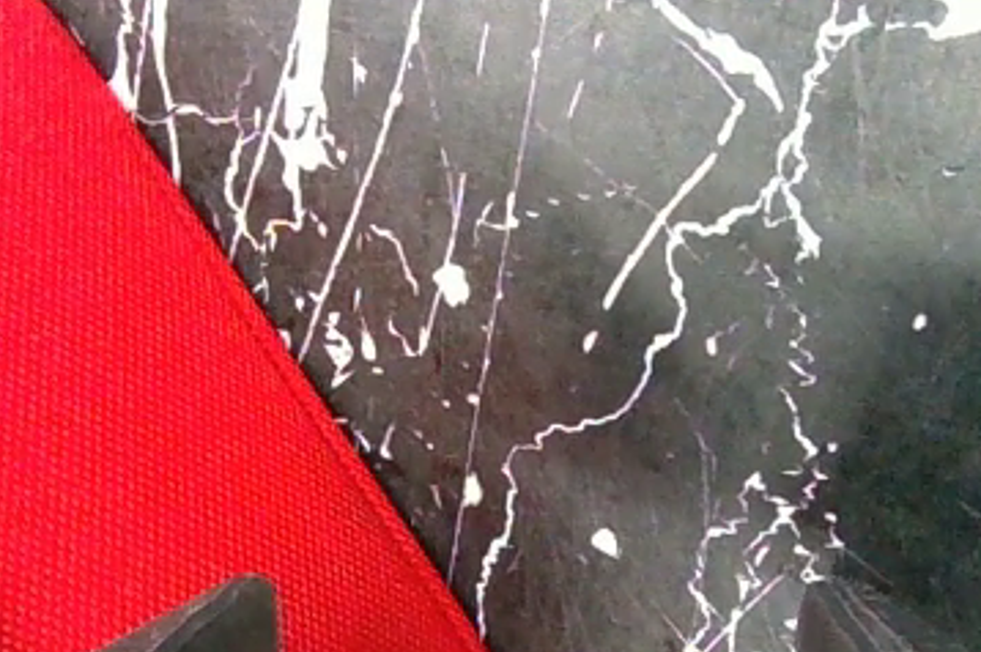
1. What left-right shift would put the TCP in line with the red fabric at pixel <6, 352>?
7.8cm left.
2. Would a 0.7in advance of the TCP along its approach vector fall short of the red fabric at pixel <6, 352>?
yep
